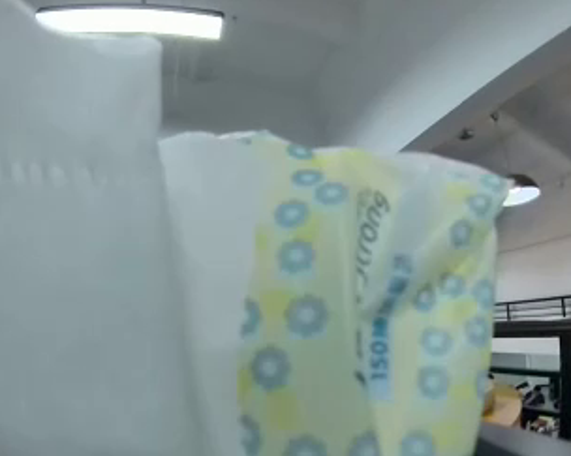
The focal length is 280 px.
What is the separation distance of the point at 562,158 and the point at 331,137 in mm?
4418

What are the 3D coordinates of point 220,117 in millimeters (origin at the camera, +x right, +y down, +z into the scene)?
(-640, -1086, 2751)

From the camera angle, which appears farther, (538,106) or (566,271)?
(566,271)

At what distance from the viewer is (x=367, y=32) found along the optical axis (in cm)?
214.9

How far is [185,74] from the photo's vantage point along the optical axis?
278.3 centimetres

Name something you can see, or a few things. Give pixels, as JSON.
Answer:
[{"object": "packet", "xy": [318, 419]}]

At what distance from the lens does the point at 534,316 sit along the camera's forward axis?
4549mm

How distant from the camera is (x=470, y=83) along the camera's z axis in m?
1.182

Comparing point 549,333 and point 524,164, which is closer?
point 549,333

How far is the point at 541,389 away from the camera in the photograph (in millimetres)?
4611

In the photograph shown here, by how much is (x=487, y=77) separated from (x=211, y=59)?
2481 mm

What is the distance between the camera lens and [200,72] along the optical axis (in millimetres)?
2798

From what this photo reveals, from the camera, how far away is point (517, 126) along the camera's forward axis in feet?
10.383

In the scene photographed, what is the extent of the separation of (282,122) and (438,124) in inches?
71.72

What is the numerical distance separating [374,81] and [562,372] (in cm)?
220.7

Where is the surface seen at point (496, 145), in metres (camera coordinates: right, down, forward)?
(3.181, -1.399, 3.644)

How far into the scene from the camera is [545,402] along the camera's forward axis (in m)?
4.331

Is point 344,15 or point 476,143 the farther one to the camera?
point 476,143
